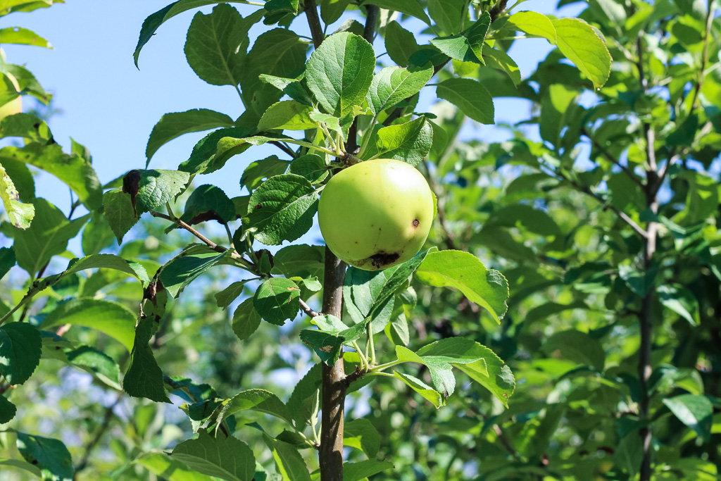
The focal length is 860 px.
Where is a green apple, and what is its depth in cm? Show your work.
Pixel: (376, 213)
Edge pixels: (324, 238), (429, 187)
Apparent span = √((429 - 324)² + (238 - 187)²) = 117 px
Actual span ≈ 6.3 cm
Depth = focal length × actual span / apparent span = 860 × 6.3 / 117 = 46.3 cm
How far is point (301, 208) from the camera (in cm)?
48.5
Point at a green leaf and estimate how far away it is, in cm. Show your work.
Pixel: (96, 318)
Edge pixels: (51, 310), (134, 325)
Apparent span = √((134 - 51)² + (325 - 310)²) = 84 px
Actual span ≈ 6.3 cm
Depth = focal length × actual span / apparent span = 860 × 6.3 / 84 = 64.5 cm
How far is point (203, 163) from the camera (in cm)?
48.3
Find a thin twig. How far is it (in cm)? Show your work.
Pixel: (205, 239)
Edge pixels: (151, 210), (257, 272)
Apparent span = √((257 - 151)² + (272 - 210)²) = 123 px
Actual span ≈ 7.7 cm
Depth = focal length × actual span / apparent span = 860 × 7.7 / 123 = 53.8 cm
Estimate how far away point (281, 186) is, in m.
0.47
